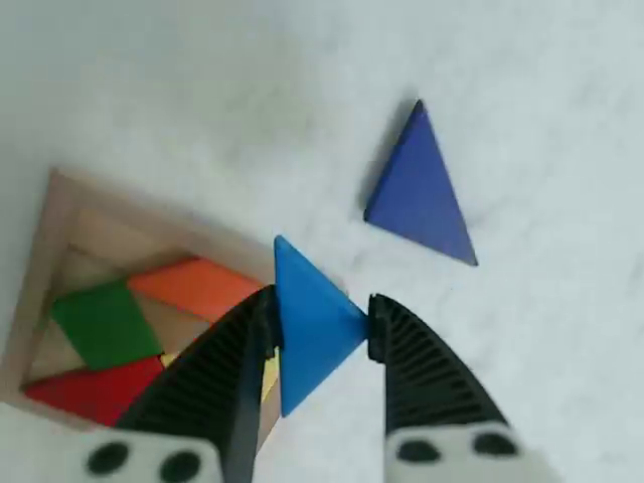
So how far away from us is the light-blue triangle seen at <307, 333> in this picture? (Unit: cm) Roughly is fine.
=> About 12cm.
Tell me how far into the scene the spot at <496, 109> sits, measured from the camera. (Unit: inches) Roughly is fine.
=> About 6in.
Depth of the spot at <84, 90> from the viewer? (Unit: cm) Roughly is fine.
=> About 16cm.
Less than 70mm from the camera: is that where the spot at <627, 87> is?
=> No.
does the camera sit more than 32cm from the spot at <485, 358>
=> No.
